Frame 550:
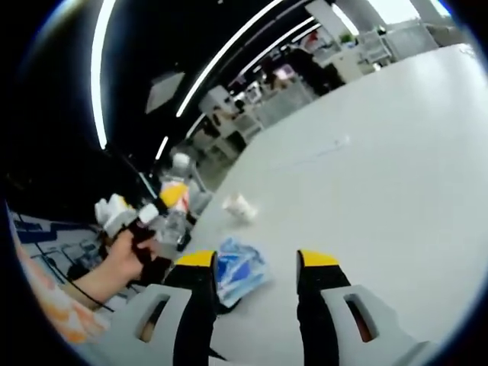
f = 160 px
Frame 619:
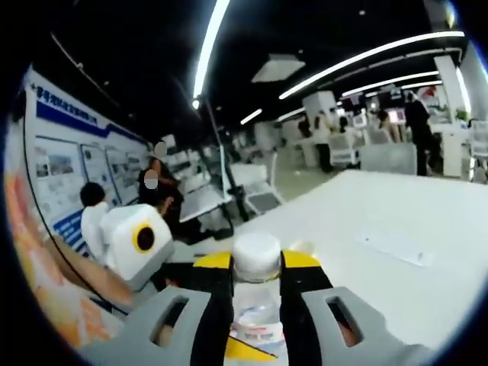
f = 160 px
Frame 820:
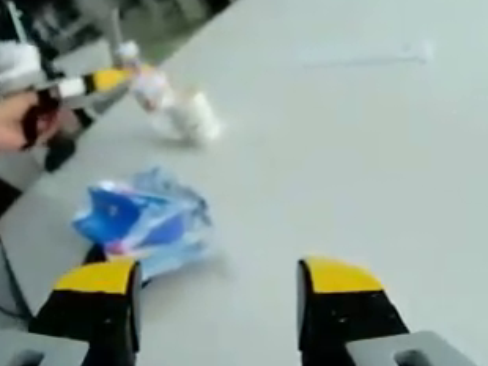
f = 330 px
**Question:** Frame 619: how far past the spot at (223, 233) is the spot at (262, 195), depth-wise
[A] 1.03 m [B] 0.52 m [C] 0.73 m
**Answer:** A

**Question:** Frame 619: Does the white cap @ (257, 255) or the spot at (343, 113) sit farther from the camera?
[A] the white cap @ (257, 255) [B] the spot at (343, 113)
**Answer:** B

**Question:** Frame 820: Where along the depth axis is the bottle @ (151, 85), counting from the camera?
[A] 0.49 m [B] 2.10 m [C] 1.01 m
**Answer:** A

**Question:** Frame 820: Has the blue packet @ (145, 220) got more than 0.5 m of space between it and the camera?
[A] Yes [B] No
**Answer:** B

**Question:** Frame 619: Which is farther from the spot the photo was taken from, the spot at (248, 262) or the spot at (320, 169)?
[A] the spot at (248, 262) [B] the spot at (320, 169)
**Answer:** B

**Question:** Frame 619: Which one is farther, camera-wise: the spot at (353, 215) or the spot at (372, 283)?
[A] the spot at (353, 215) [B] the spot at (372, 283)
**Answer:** A

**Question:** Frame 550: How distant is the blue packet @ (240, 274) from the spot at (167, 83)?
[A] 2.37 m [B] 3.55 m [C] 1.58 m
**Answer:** B

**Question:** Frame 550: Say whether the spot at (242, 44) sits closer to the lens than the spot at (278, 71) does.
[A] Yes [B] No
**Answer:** B

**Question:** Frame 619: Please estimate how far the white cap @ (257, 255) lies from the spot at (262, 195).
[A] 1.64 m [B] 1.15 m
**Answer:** A

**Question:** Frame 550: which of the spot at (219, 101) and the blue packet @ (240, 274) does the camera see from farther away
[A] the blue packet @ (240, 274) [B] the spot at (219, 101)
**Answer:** B

